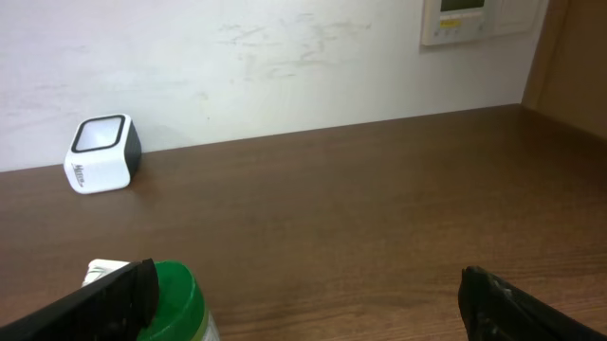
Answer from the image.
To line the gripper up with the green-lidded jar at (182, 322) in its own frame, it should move 7.3 centimetres left and 9.3 centimetres down.
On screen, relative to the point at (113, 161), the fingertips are lower.
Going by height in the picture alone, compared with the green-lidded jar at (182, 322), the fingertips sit higher.
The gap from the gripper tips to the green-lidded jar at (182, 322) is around 13.3 centimetres.
